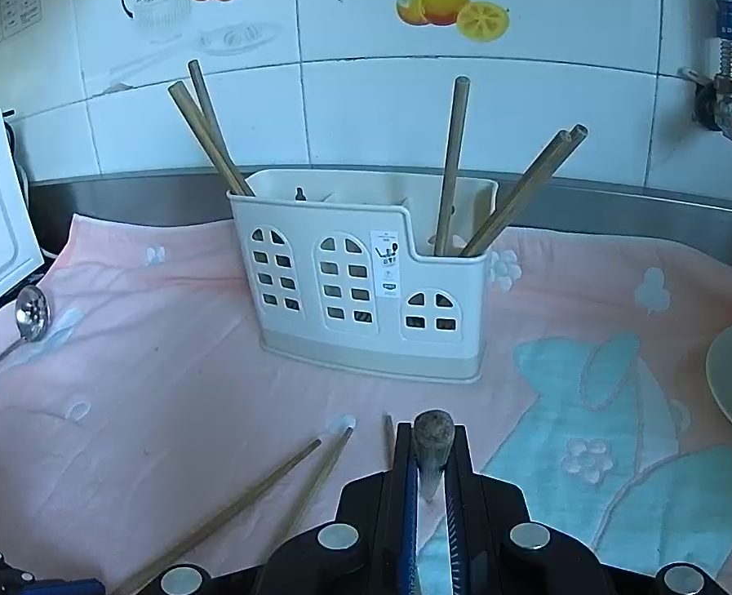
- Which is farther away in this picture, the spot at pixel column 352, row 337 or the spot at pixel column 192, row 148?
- The spot at pixel column 192, row 148
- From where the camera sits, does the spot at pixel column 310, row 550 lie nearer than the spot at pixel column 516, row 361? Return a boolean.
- True
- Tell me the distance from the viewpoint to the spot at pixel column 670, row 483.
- 0.264 meters
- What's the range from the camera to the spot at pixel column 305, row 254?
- 0.359 meters
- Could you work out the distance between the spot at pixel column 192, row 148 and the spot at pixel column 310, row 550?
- 0.552 meters
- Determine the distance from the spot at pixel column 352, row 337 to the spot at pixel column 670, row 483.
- 0.253 meters
